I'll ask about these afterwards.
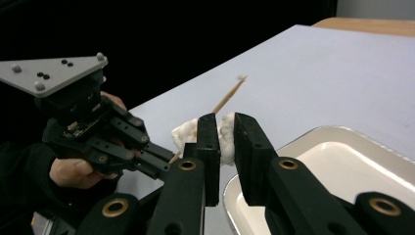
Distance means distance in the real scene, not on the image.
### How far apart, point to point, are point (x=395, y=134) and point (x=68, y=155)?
The estimated distance from point (x=68, y=155) to point (x=395, y=134) is 33.0 cm.

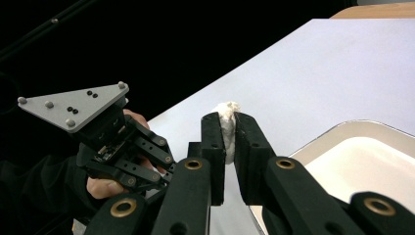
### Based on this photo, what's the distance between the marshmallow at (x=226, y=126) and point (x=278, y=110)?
As the crow flies, the marshmallow at (x=226, y=126) to point (x=278, y=110) is 24.1 cm.

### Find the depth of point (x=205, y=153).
Seen from the camera, point (x=205, y=153) lies at a depth of 7.7 cm.

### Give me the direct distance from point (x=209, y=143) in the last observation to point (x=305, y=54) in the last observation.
The actual distance between point (x=209, y=143) in the last observation and point (x=305, y=54) in the last observation is close to 41.2 cm.

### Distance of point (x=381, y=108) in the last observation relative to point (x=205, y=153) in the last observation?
In the real scene, point (x=205, y=153) in the last observation and point (x=381, y=108) in the last observation are separated by 25.3 cm, point to point.

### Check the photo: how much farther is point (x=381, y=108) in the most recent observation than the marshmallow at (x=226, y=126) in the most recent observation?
Taking the marshmallow at (x=226, y=126) in the most recent observation as the reference, point (x=381, y=108) in the most recent observation is farther away by 13.2 cm.

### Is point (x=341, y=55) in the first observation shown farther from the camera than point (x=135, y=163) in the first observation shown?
yes

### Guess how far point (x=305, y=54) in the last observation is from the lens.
The photo places point (x=305, y=54) in the last observation at a depth of 41.8 cm.

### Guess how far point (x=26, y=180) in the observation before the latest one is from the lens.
Judging by eye, point (x=26, y=180) in the observation before the latest one is 27.4 cm from the camera.

